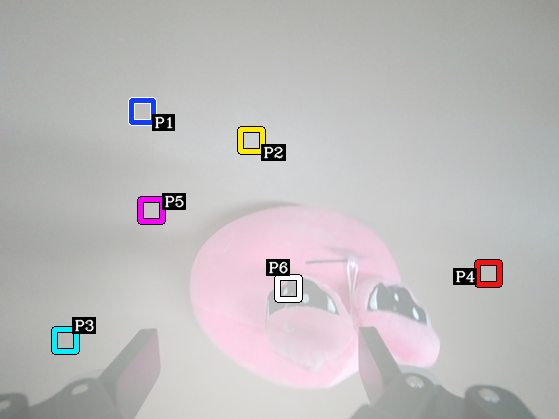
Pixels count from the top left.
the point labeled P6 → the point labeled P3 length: 25 cm.
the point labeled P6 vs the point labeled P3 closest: The point labeled P6.
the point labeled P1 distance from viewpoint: 30 cm.
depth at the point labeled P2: 33 cm.
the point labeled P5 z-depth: 32 cm.
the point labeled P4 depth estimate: 43 cm.
